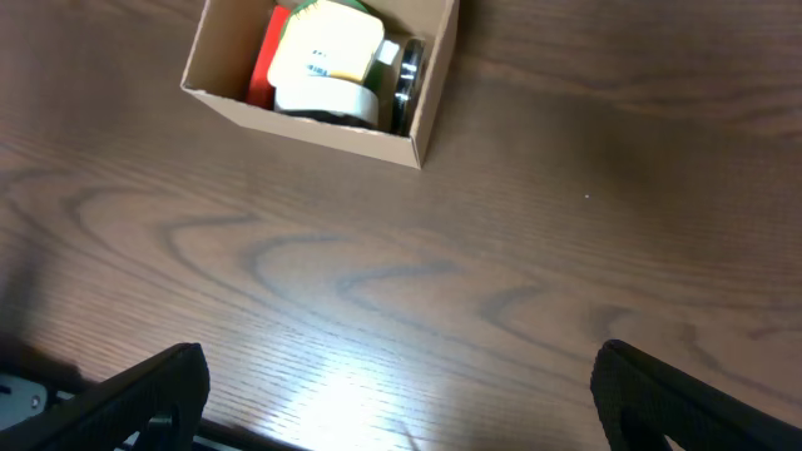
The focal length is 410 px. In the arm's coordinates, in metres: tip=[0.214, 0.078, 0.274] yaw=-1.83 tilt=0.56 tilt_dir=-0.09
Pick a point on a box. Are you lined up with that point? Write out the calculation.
Box: at (232, 25)
Where the gripper would land: (430, 299)
Gap right in the image ≈ -0.167 m
Gap up in the image ≈ 0.233 m
Image right, in the arm's axes = (cos(yaw), sin(yaw)) = (cos(-1.83), sin(-1.83)) = (-0.256, -0.967)
Image up, in the arm's axes = (-sin(yaw), cos(yaw)) = (0.967, -0.256)
Move = gap right × image right + gap up × image up = -0.167 × (-0.256, -0.967) + 0.233 × (0.967, -0.256) = (0.268, 0.102) m
Goal = tip + move = (0.214, 0.078) + (0.268, 0.102) = (0.482, 0.180) m
Length of the move = √(0.268² + 0.102²) = 0.287 m
Lined up (within 0.02 m)? 0.287 ≥ 0.02, so no
